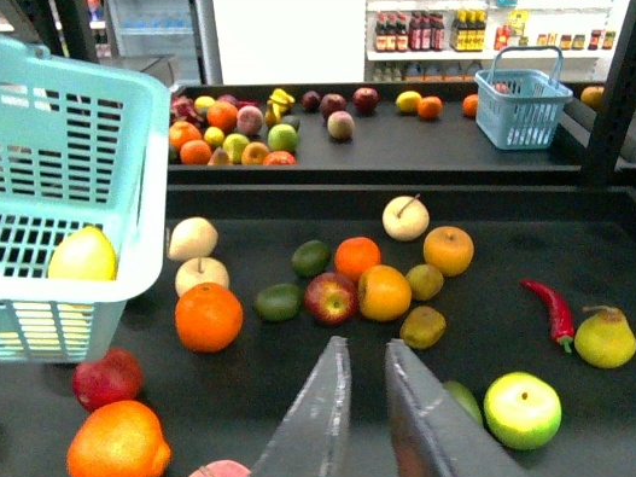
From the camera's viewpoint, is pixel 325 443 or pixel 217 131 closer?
pixel 325 443

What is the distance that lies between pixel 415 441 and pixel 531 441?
0.547 m

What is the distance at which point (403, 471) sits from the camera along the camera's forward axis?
8.4 centimetres

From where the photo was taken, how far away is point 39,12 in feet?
2.755

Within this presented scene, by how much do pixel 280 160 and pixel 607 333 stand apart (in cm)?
85.0

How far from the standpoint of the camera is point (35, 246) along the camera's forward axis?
56.1 centimetres

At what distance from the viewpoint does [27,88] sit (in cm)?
51.3

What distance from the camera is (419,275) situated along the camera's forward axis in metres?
0.786

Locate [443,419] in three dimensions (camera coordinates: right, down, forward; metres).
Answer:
(0.019, 0.028, 0.072)

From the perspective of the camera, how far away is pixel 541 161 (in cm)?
133.1

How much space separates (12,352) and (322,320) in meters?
0.416

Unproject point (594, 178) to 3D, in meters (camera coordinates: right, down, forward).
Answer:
(0.622, -0.136, 1.070)

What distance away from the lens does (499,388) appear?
57.6cm

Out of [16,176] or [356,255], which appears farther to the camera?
[356,255]

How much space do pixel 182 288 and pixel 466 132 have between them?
1116 millimetres

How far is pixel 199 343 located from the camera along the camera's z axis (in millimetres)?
675

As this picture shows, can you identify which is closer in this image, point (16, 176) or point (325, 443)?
point (325, 443)

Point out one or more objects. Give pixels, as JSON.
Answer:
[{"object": "turquoise basket", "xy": [145, 135]}]
